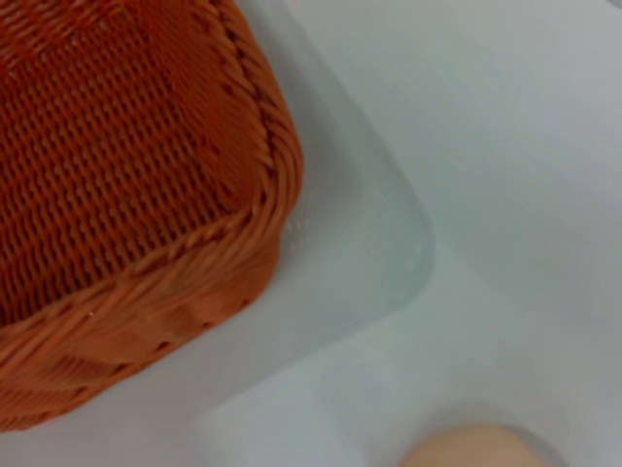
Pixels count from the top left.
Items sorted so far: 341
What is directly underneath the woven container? A pale sheet or board with rounded corners
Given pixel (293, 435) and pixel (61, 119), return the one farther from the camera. pixel (61, 119)
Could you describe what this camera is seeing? An orange woven basket with a braided rim fills the upper left, and its visible part looks empty. It rests on a pale, round-cornered sheet or board on a white surface. A rounded tan object is partly visible at the bottom edge.
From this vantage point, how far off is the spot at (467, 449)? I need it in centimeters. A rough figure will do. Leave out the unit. 23
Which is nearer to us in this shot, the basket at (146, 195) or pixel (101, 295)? pixel (101, 295)
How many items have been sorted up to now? 341 items
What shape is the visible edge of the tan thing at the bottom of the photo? Rounded, like a curved dome
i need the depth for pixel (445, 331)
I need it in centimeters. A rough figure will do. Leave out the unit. 26
